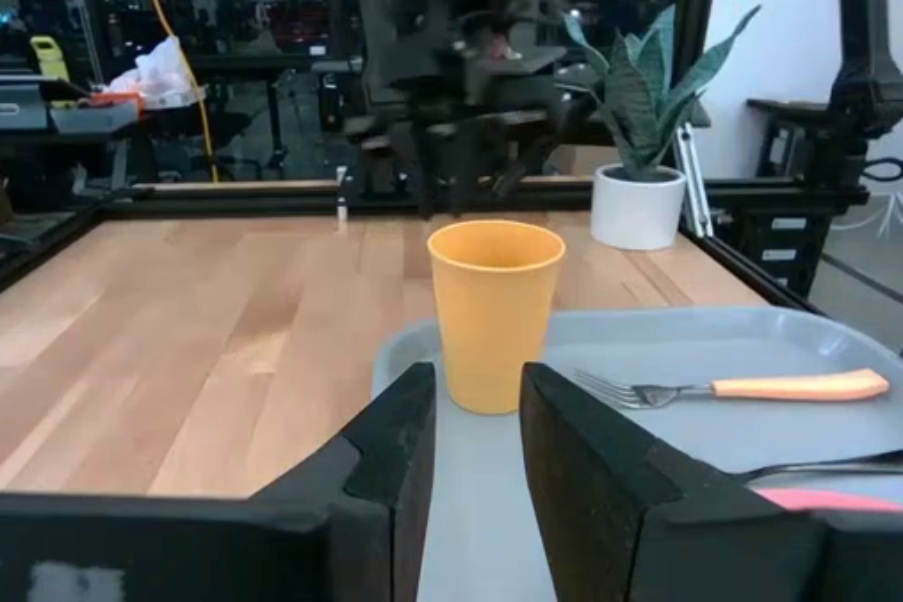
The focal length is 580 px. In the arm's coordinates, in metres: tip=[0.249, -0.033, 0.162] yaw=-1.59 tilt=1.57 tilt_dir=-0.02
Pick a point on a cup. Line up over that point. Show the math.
Cup: pixel (494, 314)
Going straight down, the gripper lands: below the picture
Offset right in the picture ≈ 0.033 m
Offset up in the picture ≈ 0.221 m
Picture right, in the arm's axes = (cos(yaw), sin(yaw)) = (cos(-1.59), sin(-1.59)) = (-0.019, -1.000)
Picture up, in the arm's axes = (-sin(yaw), cos(yaw)) = (1.000, -0.019)
Move = offset right × picture right + offset up × picture up = 0.033 × (-0.019, -1.000) + 0.221 × (1.000, -0.019) = (0.220, -0.037) m
New position = tip + move = (0.249, -0.033) + (0.220, -0.037) = (0.469, -0.070) m
Length of the move = √(0.220² + (-0.037)²) = 0.223 m
Lined up before moving (within 0.02 m)? 0.223 ≥ 0.02, so no
